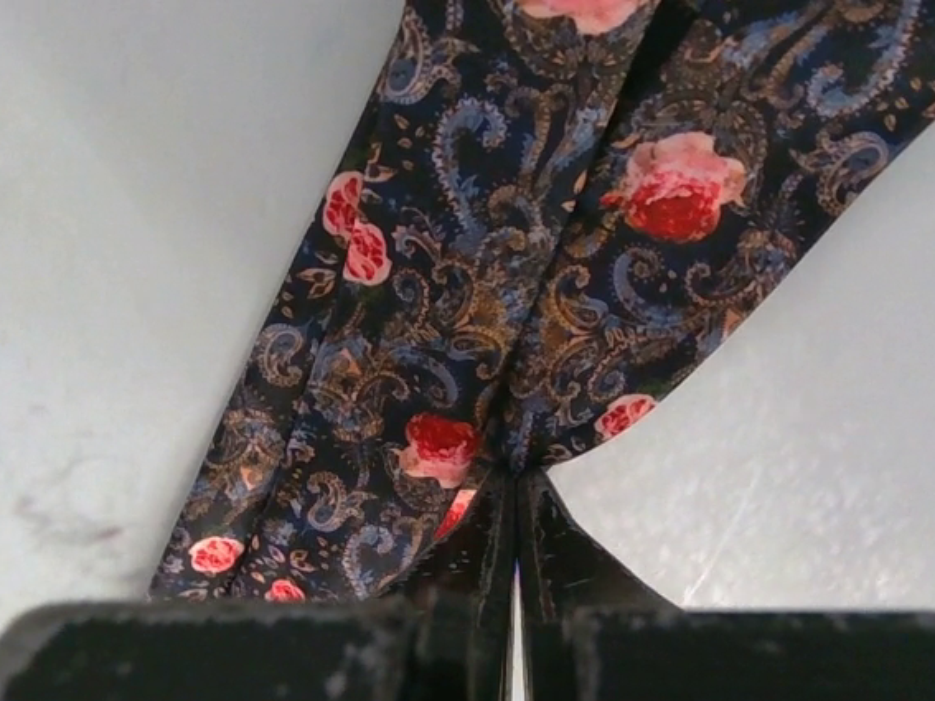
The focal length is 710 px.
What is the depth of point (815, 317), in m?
0.13
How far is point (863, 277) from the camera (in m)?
0.13
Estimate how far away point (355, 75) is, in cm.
11.0
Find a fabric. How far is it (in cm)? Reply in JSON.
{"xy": [612, 152], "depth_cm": 11.3}
